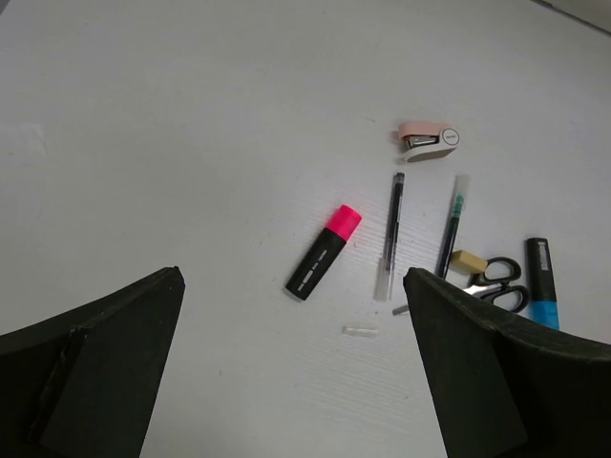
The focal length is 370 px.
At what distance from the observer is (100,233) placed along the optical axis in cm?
34.8

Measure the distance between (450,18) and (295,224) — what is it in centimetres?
35.0

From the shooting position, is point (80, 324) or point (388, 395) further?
point (388, 395)

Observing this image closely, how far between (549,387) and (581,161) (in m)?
0.529

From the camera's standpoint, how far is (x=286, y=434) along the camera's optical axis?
0.342 meters

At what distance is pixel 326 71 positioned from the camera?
1.413ft

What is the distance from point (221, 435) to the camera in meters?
0.332

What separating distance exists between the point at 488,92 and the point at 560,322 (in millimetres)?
290

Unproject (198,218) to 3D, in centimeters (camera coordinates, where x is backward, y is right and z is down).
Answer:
(-36.8, -10.9, -1.6)

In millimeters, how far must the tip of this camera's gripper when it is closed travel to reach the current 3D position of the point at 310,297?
228

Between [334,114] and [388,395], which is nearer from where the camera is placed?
[388,395]

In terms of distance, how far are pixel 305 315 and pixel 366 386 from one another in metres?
0.092

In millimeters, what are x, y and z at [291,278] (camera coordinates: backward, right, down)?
(-365, -16, 43)

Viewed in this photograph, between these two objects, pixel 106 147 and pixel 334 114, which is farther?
pixel 334 114

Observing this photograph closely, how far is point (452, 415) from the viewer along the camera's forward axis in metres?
0.104

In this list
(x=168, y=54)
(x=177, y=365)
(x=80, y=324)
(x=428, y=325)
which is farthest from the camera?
(x=168, y=54)

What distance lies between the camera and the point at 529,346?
70 mm

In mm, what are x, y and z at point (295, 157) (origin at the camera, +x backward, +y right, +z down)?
(-401, -14, -82)

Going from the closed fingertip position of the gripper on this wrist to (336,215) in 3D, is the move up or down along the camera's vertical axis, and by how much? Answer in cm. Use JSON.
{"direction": "up", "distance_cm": 3.6}

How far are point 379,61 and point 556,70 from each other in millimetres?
254

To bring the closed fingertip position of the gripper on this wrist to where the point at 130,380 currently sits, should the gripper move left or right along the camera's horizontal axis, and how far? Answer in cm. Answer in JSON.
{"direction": "left", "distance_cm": 4.5}

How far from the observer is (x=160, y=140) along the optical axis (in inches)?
14.85

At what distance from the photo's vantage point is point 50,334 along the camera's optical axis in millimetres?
80

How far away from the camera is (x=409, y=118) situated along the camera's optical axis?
43.8 centimetres

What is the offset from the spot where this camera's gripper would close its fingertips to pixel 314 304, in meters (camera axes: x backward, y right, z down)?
(-0.222, 0.012, 0.054)

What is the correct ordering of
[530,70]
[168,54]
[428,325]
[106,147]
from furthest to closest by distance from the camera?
1. [530,70]
2. [168,54]
3. [106,147]
4. [428,325]

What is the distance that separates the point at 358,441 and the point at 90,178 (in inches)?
14.14
